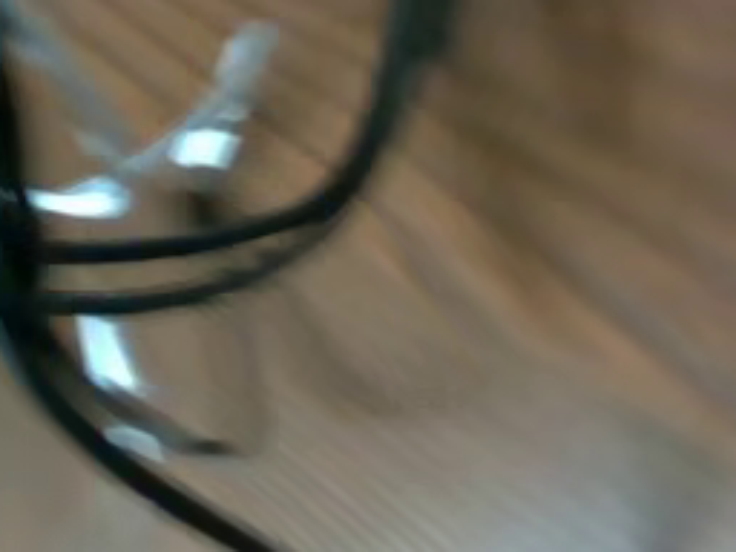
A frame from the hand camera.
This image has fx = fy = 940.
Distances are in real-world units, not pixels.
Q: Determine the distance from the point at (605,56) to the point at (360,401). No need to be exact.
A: 9cm
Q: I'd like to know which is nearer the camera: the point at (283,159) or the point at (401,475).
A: the point at (401,475)
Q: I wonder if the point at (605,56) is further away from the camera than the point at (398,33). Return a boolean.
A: false
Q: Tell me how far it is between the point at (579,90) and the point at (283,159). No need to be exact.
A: 8cm
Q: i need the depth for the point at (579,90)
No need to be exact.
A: 22cm
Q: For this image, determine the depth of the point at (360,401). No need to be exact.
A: 23cm
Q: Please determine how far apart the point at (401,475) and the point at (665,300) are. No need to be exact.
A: 7cm
